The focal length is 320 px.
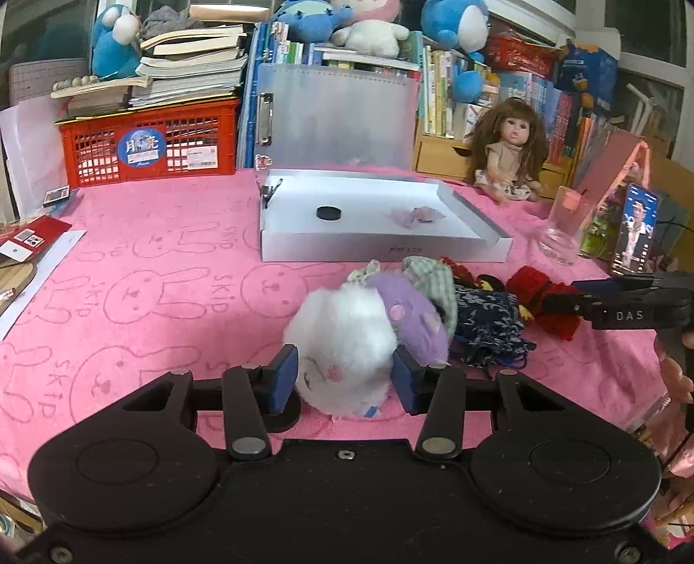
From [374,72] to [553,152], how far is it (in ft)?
1.890

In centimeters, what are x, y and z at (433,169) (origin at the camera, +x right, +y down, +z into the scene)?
(19.5, -22.8, 67.0)

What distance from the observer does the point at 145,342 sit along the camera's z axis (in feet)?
0.682

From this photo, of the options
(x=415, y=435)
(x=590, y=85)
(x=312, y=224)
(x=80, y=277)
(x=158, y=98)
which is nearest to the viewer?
(x=415, y=435)

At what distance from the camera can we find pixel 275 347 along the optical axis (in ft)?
0.746

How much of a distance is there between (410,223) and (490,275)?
0.440 feet

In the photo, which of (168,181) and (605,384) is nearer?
(605,384)

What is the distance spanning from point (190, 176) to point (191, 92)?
160 millimetres

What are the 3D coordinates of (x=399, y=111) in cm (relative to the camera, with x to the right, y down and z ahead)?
(10.8, -32.5, 58.7)

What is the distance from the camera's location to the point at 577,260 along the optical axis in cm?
42.9

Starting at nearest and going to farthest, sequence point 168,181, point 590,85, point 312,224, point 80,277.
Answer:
point 80,277 < point 312,224 < point 168,181 < point 590,85

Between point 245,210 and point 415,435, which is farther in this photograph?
point 245,210

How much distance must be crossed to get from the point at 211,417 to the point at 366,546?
167 millimetres

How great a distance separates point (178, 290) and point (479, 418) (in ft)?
0.876

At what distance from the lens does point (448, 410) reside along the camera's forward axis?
0.073m

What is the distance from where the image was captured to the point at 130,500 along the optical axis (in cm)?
3.6

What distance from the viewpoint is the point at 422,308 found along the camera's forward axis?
0.169m

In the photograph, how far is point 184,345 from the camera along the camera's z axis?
214mm

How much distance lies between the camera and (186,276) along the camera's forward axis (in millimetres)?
283

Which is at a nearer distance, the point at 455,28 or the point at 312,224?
the point at 312,224

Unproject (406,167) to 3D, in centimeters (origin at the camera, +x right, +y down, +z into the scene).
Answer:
(12.7, -22.0, 64.1)

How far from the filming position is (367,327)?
137 millimetres

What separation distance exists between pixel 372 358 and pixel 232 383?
0.211ft
